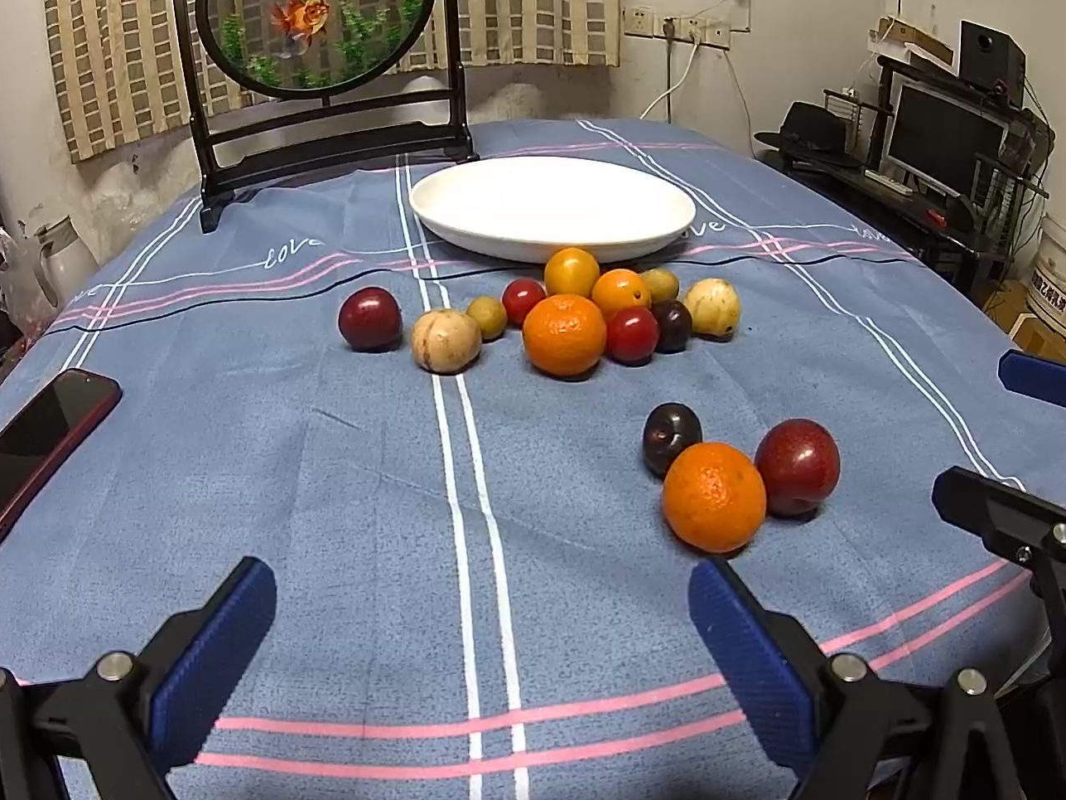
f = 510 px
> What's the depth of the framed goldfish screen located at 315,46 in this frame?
about 490 mm
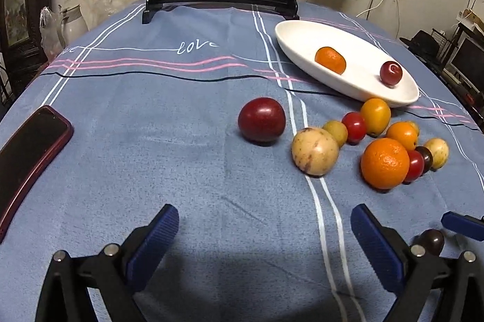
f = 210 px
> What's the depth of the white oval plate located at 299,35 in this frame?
about 345 mm
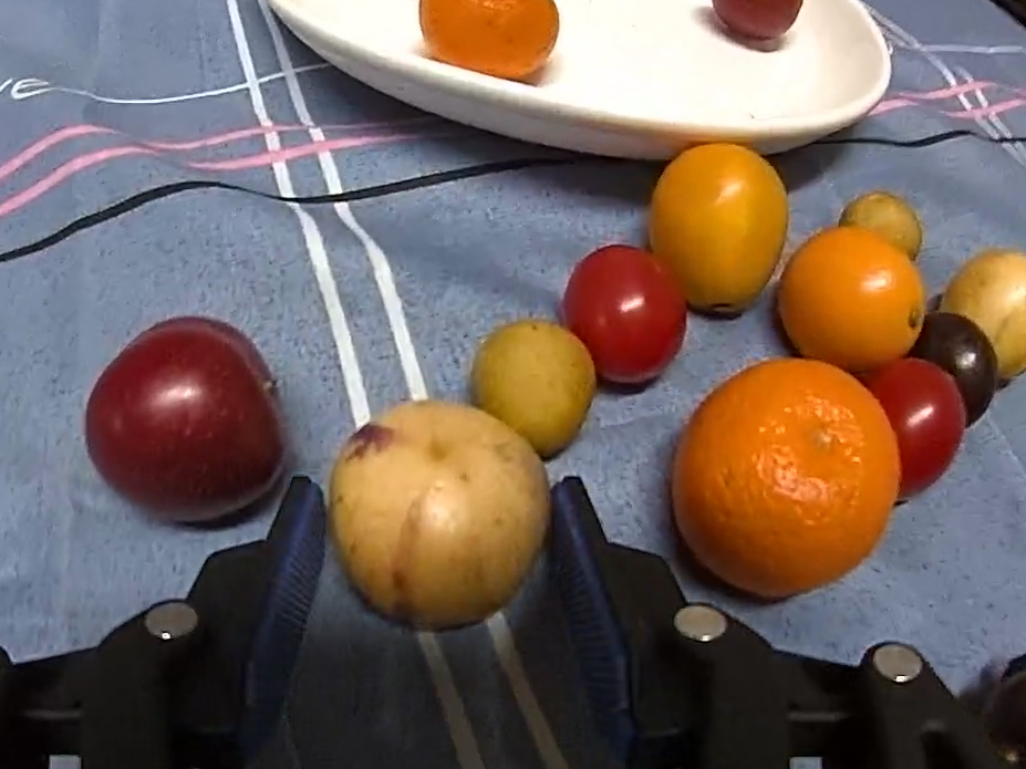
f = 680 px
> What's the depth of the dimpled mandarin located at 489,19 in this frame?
about 187 mm
